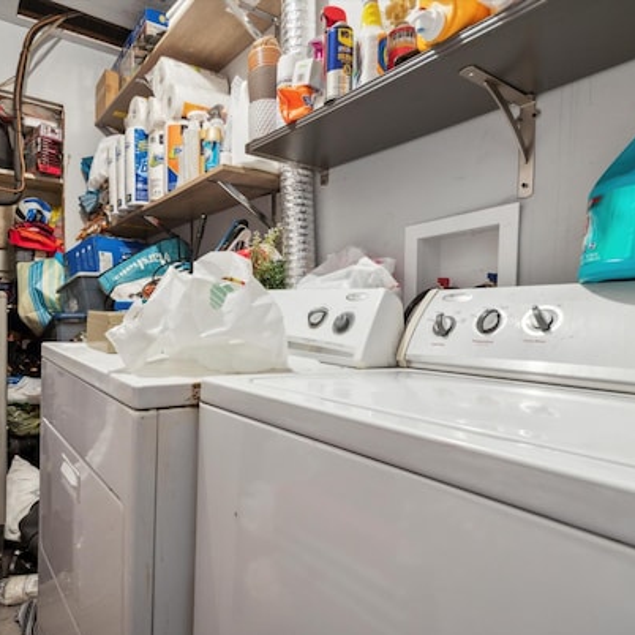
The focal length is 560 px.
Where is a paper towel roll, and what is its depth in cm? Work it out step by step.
Position in the image: (184, 76)
Endpoints: (147, 75), (226, 82)
Span in pixels = √((226 − 147)² + (82 − 75)²) = 79 px
Actual span ≈ 31.7 cm
Distance from the camera = focal length × actual span / span in pixels = 560 × 31.7 / 79 = 224.7 cm
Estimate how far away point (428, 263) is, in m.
1.473
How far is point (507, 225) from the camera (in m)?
1.271
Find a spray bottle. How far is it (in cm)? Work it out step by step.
Position in the image: (191, 147)
Endpoints: (187, 182), (198, 111)
Span in pixels = √((198 − 187)² + (182 − 111)²) = 72 px
Actual span ≈ 26.3 cm
Distance from the camera = focal length × actual span / span in pixels = 560 × 26.3 / 72 = 204.6 cm
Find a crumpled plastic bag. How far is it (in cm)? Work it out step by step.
Position in the image: (206, 321)
Endpoints: (108, 330), (281, 315)
Span in pixels = √((281 − 108)² + (330 − 315)²) = 174 px
Actual span ≈ 32.9 cm
Distance from the camera = focal length × actual span / span in pixels = 560 × 32.9 / 174 = 105.9 cm
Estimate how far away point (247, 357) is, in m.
1.044
